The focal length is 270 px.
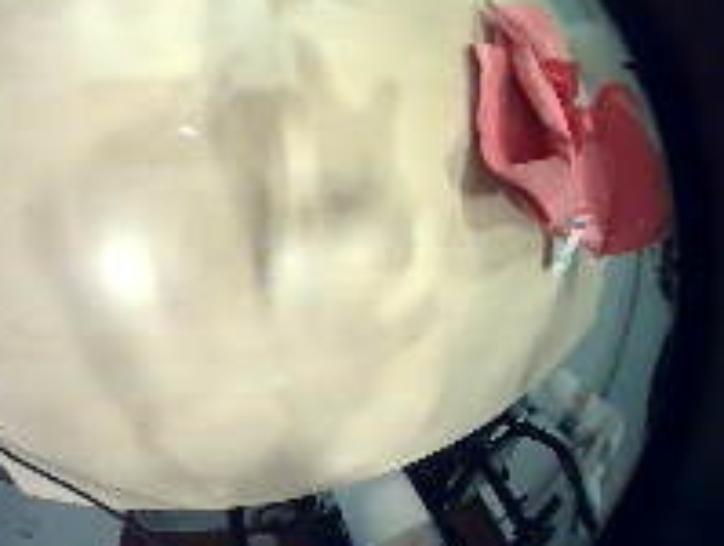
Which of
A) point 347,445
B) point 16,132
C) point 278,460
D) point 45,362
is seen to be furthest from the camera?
point 347,445

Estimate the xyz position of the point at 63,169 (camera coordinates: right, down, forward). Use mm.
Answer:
(-140, -58, 73)

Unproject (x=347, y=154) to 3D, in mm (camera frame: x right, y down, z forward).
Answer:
(-4, -67, 160)

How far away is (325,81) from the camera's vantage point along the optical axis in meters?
0.143

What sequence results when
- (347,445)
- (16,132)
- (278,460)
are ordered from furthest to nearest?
(347,445) → (278,460) → (16,132)

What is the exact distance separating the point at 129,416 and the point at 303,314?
14.6 centimetres

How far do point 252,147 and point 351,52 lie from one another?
0.089 metres

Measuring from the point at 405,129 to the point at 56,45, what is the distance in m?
0.216

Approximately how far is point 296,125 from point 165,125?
0.232ft

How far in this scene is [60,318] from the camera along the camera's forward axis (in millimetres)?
88

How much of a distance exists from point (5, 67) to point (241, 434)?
30.8cm

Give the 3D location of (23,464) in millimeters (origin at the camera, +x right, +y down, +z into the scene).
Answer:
(-257, 196, 78)

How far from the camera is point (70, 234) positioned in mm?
84

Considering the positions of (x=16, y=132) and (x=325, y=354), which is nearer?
(x=16, y=132)

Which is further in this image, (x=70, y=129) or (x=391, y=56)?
(x=391, y=56)

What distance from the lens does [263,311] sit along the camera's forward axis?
0.158m

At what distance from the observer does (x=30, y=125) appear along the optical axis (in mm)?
55

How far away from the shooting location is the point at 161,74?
0.093 m

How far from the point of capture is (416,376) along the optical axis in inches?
9.92

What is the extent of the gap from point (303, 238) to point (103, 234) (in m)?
0.115

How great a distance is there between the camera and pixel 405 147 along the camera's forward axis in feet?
0.593

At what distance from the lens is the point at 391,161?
6.96 inches

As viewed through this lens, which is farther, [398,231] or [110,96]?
[398,231]
